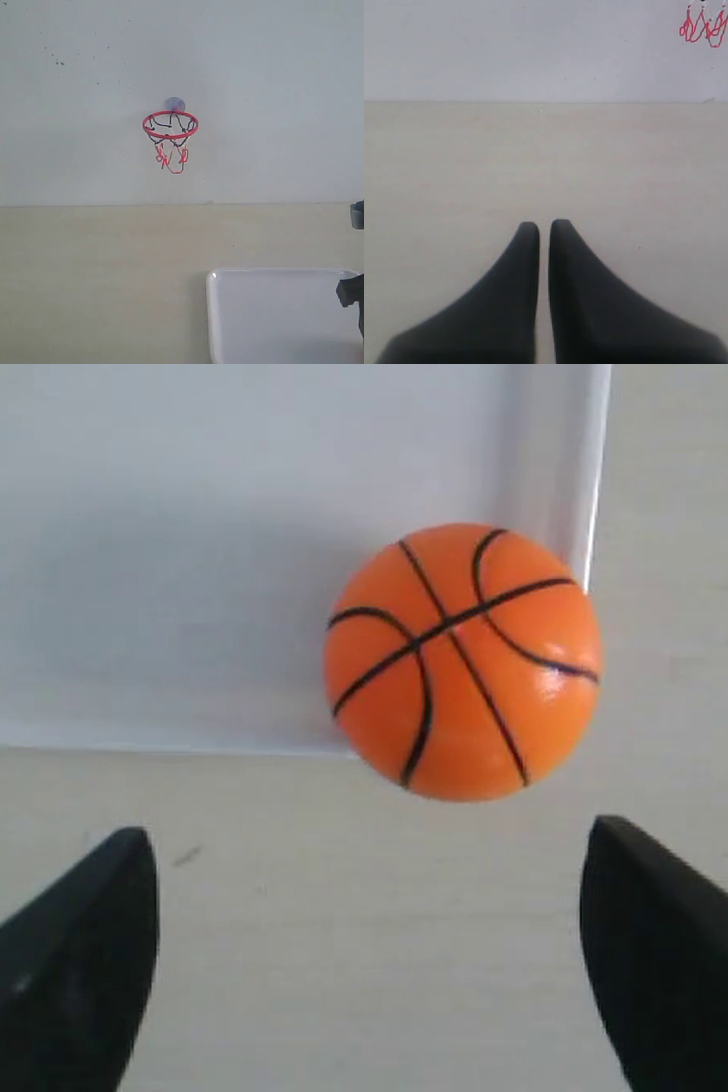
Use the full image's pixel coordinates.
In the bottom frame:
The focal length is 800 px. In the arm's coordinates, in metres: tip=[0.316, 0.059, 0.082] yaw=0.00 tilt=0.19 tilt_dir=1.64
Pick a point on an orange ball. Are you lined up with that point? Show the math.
Orange ball: at (462, 659)
Spot straight below the gripper: (377, 791)
Offset right in the picture ≈ 0.015 m
Offset up in the picture ≈ 0.031 m
Picture right, in the arm's axes = (cos(yaw), sin(yaw)) = (cos(0.00), sin(0.00)) = (1.000, 0.000)
Picture up, in the arm's axes = (-sin(yaw), cos(yaw)) = (0.000, 1.000)
Move = offset right × picture right + offset up × picture up = 0.015 × (1.000, 0.000) + 0.031 × (0.000, 1.000) = (0.015, 0.031) m
Target = tip + move = (0.316, 0.059) + (0.015, 0.031) = (0.331, 0.090) m
Distance to move = √(0.015² + 0.031²) = 0.034 m
Lined up (within 0.02 m)? 0.034 ≥ 0.02, so no
